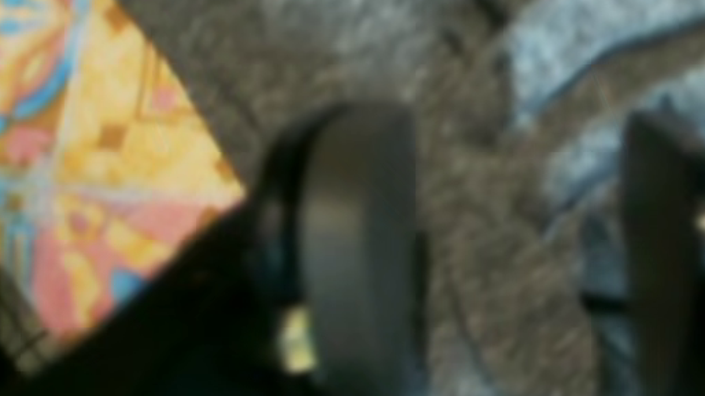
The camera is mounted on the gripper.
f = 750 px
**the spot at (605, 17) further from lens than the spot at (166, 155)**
Nope.

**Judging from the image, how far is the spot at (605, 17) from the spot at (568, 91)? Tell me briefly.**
Looks like 0.019 meters.

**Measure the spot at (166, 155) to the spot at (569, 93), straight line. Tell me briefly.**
The distance is about 0.108 meters.

